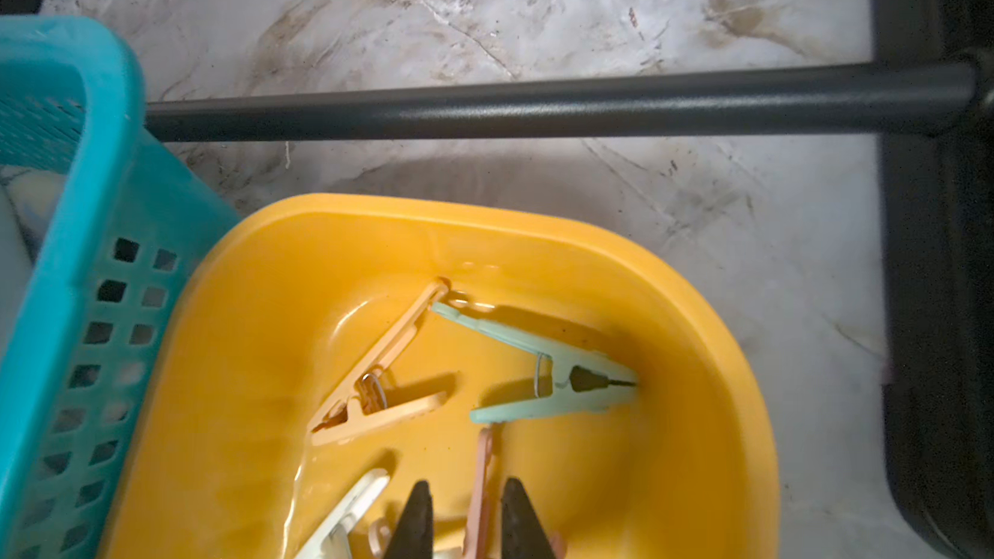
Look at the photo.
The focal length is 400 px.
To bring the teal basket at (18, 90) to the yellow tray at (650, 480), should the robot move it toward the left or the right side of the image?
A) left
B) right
B
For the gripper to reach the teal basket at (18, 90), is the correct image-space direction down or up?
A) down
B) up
B
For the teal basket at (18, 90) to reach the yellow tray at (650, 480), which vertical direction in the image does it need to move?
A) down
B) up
A
